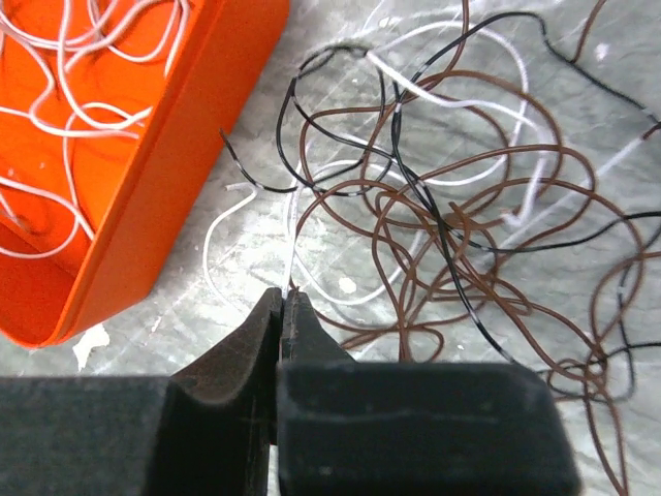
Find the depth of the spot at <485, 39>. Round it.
17 centimetres
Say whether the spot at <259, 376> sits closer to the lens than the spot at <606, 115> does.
Yes
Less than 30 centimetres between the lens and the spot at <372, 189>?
Yes
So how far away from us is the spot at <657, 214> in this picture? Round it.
17 centimetres
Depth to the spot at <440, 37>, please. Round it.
17 centimetres
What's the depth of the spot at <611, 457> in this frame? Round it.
19 centimetres
